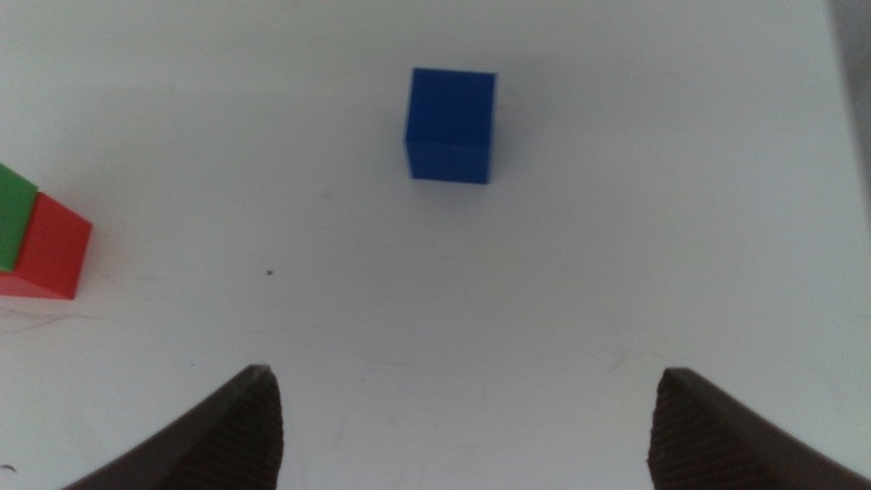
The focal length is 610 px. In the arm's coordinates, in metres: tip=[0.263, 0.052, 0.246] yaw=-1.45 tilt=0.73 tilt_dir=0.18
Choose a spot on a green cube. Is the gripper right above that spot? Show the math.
Green cube: at (17, 189)
Spot straight below the gripper: (472, 461)
Error right in the picture: about -0.243 m
Error up in the picture: about 0.133 m
Picture right, in the arm's axes = (cos(yaw), sin(yaw)) = (cos(-1.45), sin(-1.45)) = (0.121, -0.993)
Picture up, in the arm's axes = (-sin(yaw), cos(yaw)) = (0.993, 0.121)
Move = error right * picture right + error up * picture up = -0.243 * (0.121, -0.993) + 0.133 * (0.993, 0.121) = (0.103, 0.257) m
New position = tip + move = (0.263, 0.052) + (0.103, 0.257) = (0.366, 0.309) m
Distance to move = sqrt(0.103^2 + 0.257^2) = 0.277 m
Lined up (within 0.02 m)? 0.277 >= 0.02, so no
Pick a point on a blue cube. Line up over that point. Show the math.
Blue cube: at (449, 128)
Spot straight below the gripper: (472, 461)
Error right in the picture: about -0.011 m
Error up in the picture: about 0.183 m
Picture right, in the arm's axes = (cos(yaw), sin(yaw)) = (cos(-1.45), sin(-1.45)) = (0.121, -0.993)
Picture up, in the arm's axes = (-sin(yaw), cos(yaw)) = (0.993, 0.121)
Move = error right * picture right + error up * picture up = -0.011 * (0.121, -0.993) + 0.183 * (0.993, 0.121) = (0.180, 0.033) m
New position = tip + move = (0.263, 0.052) + (0.180, 0.033) = (0.443, 0.085) m
Distance to move = sqrt(0.180^2 + 0.033^2) = 0.183 m
Lined up to begin with (within 0.02 m)? 0.183 >= 0.02, so no
